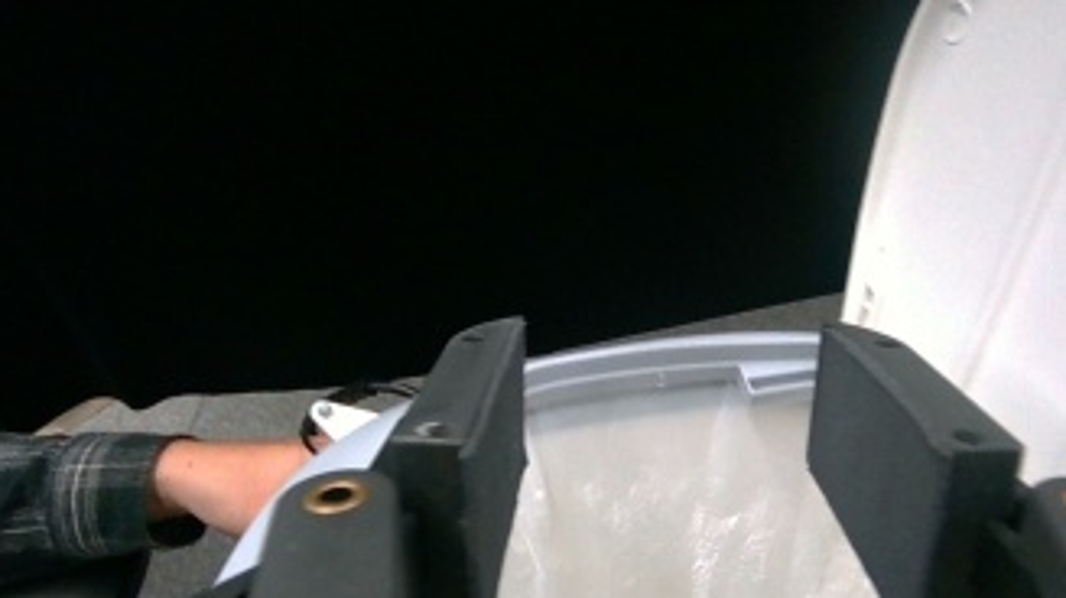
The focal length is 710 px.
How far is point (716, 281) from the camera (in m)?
1.301
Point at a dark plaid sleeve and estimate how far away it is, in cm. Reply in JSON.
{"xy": [30, 502], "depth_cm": 37.8}
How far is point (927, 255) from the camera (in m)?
0.168
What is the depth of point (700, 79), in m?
1.077
